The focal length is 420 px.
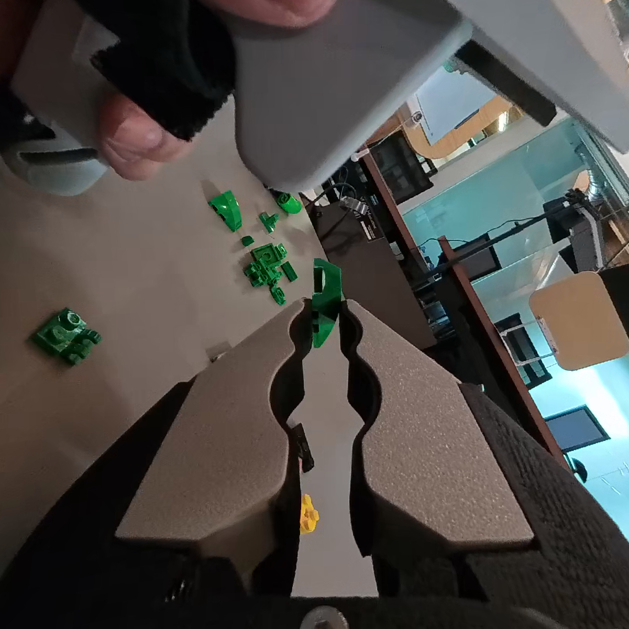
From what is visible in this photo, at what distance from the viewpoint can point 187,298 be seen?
202 millimetres

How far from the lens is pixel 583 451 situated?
3245 mm

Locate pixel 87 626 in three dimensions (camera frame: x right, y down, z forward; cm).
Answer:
(-2.9, 4.0, 5.3)

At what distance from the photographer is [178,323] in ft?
0.609

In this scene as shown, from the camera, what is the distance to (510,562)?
0.191ft

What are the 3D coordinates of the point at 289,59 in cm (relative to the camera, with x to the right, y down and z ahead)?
(-0.4, -4.8, 8.4)

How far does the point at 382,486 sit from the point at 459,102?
1.954 feet

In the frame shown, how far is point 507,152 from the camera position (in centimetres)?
381.1

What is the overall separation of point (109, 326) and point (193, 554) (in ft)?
0.355

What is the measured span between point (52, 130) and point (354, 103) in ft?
0.295

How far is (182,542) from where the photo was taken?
0.063m

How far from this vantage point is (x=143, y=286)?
0.178 metres

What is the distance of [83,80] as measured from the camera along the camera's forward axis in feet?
0.346

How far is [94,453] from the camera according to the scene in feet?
0.393

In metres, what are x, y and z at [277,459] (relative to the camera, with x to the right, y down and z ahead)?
(-0.007, 0.027, 0.076)

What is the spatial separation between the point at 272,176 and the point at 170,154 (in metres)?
0.046
